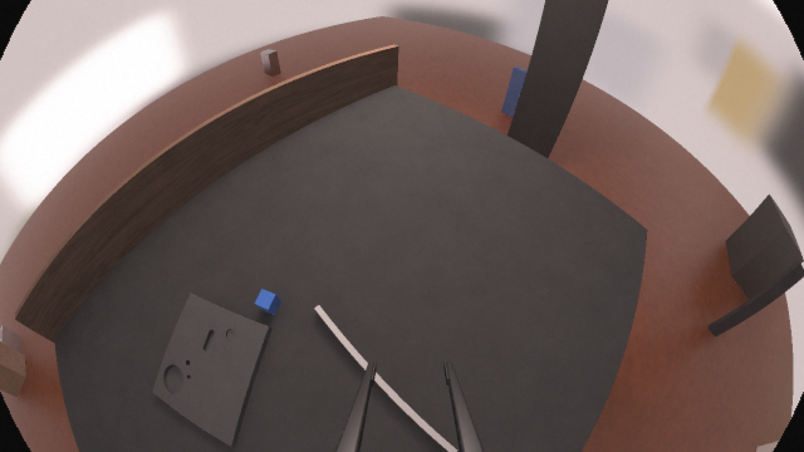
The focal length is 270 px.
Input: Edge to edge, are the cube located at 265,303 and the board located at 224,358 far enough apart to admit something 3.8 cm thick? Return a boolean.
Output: false
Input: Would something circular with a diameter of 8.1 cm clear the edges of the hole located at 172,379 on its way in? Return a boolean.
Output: false
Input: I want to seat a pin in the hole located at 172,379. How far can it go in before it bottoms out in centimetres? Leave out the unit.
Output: 0.8
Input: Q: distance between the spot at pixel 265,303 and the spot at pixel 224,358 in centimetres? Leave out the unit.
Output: 10.3
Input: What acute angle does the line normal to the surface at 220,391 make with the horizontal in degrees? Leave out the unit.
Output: 90
